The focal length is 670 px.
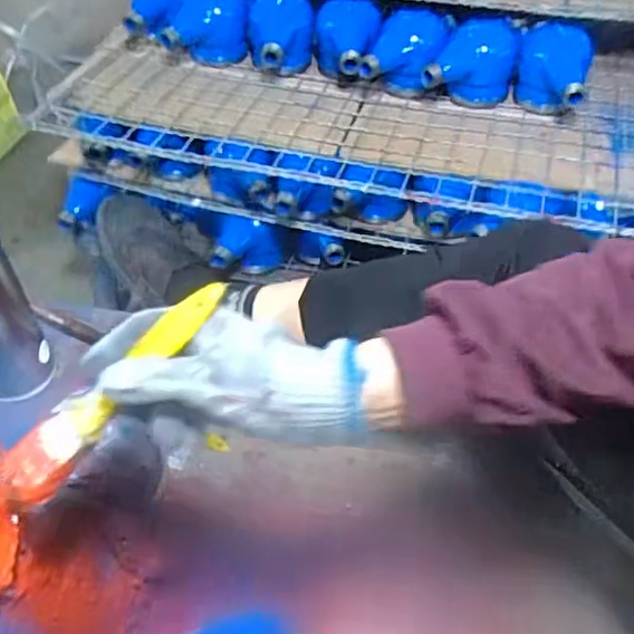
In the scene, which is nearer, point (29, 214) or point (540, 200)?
point (540, 200)

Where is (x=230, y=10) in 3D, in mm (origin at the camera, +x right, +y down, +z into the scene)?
(-104, -370, 813)

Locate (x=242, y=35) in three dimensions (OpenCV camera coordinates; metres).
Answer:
(-0.091, -0.349, 0.832)

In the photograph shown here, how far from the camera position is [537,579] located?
2.378 feet

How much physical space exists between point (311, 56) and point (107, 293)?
0.398 m

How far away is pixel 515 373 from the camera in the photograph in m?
0.355

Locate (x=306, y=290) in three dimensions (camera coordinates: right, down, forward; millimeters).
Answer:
(-10, -27, 683)

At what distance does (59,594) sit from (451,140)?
0.580 m

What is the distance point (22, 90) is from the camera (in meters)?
1.289

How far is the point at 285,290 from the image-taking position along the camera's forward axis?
700 millimetres

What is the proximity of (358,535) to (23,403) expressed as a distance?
1.235 feet

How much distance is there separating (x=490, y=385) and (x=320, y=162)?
1.379 ft

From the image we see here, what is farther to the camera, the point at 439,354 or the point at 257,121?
the point at 257,121

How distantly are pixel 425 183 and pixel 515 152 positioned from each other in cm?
10.5

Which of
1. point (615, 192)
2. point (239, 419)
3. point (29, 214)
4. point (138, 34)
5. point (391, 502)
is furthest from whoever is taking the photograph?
point (29, 214)

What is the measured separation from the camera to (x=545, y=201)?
0.690 m

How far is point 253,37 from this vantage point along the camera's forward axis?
0.816 meters

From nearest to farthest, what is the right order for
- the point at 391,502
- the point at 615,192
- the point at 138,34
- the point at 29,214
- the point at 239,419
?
1. the point at 239,419
2. the point at 615,192
3. the point at 391,502
4. the point at 138,34
5. the point at 29,214

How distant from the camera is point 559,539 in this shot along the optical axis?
74.9cm

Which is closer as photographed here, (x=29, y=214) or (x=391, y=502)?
(x=391, y=502)

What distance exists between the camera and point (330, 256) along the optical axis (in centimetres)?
81.9

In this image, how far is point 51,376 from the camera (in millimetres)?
588

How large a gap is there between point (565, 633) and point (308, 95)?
2.186ft
